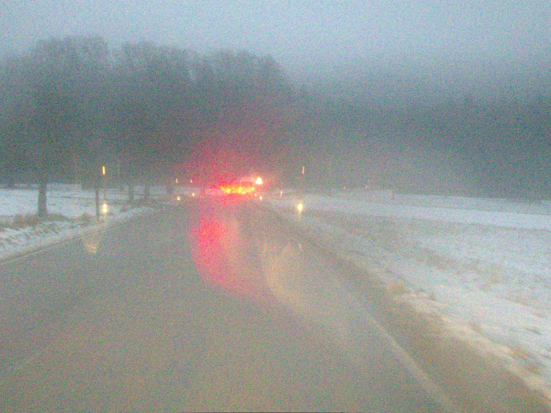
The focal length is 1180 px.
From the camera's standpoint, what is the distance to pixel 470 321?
13.7 meters

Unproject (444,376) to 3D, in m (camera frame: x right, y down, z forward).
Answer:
(1.39, 1.39, 9.73)

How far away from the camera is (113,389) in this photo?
8792 millimetres

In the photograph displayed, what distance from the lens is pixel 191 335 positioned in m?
12.1

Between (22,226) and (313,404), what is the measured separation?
33.7m

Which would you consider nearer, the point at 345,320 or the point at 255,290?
the point at 345,320

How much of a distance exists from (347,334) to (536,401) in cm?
392

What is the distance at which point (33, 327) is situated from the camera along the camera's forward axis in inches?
508

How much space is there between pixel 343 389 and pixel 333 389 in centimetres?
7

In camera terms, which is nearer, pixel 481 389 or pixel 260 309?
pixel 481 389

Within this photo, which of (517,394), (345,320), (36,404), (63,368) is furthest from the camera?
(345,320)

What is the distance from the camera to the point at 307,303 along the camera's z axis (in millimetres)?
15147

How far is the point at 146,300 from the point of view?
612 inches

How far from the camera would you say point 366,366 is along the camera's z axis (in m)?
10.1

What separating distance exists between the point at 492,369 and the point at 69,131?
149 feet

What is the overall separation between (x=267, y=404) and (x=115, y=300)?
7.68 m

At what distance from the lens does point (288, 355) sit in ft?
34.5

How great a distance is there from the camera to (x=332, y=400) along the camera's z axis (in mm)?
8573

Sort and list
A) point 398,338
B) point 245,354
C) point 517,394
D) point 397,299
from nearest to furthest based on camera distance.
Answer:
point 517,394 → point 245,354 → point 398,338 → point 397,299

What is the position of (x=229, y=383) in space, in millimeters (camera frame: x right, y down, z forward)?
(-364, 1382, 9276)

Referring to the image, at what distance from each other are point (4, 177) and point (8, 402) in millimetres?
20773

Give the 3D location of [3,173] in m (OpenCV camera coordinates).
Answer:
(-6.52, -0.79, 28.18)

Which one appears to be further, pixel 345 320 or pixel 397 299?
pixel 397 299
